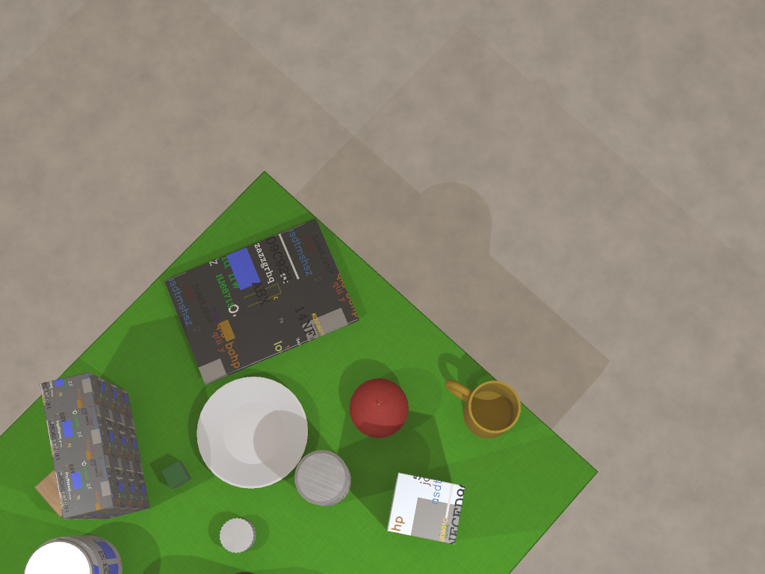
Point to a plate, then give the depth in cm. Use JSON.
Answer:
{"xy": [252, 432], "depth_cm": 141.9}

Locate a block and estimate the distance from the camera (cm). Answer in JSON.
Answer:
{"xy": [175, 474], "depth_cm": 138.4}

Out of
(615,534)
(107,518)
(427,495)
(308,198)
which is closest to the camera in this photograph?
(427,495)

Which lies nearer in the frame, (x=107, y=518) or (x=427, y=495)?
(x=427, y=495)

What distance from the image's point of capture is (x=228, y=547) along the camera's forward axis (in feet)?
4.466

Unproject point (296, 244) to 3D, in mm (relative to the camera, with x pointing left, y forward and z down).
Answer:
(119, 1463, -59)

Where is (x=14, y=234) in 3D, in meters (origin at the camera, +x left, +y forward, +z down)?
(0.737, 2.118, -0.105)

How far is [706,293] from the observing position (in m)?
2.092

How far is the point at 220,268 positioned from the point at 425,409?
1.118ft

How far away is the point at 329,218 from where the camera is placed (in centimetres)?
212.5

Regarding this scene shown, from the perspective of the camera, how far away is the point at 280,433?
141.8 cm

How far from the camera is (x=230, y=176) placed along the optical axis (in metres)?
2.144

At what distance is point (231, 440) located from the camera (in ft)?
4.647

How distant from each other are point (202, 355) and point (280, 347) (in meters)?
0.105

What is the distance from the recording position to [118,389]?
54.24 inches

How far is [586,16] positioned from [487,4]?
210 millimetres

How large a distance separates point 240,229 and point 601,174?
3.069 feet

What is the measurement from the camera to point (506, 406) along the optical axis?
1426 mm

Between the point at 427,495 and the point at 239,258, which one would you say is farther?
the point at 239,258
